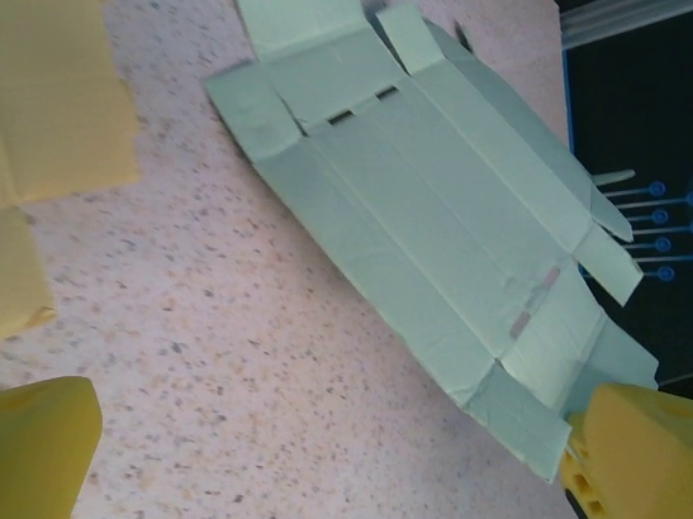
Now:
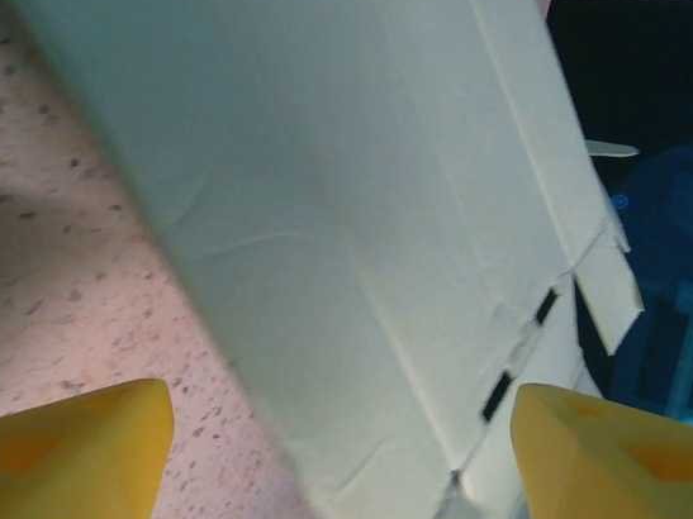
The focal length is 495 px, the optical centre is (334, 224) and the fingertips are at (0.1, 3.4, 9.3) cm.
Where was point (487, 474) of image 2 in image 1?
[521, 366]
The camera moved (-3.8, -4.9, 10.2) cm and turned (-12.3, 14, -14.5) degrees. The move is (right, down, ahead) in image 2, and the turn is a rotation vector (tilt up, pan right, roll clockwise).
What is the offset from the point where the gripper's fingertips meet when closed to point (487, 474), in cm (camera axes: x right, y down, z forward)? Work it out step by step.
In image 1: (521, 366)
Lens distortion: small
Without the rotation = (521, 366) rotated by (12.3, -14, 14.5) degrees = (364, 276)
Parallax in y = 276 - 474 = -198 px
Pixels from centre = 276 - 224 = 52 px
Depth = (focal length * move down - pixels from centre * move ahead) / parallax = (495 * (-4.9) - 52 * 10.2) / (-198) = (-2425.5 - 530.4) / (-198) = -2955.9 / (-198) = 14.9 cm
Right of the camera = (x - centre x) * depth / focal length = (487 - 334) * 14.9 / 495 = 4.6 cm
Down from the camera = (y - centre y) * depth / focal length = (474 - 224) * 14.9 / 495 = 7.5 cm
Offset = (right, down, depth) - fingertips = (4.6, 7.5, 14.9) - (0.1, 3.4, 9.3) = (4.5, 4.1, 5.6) cm
Between the fingers? no
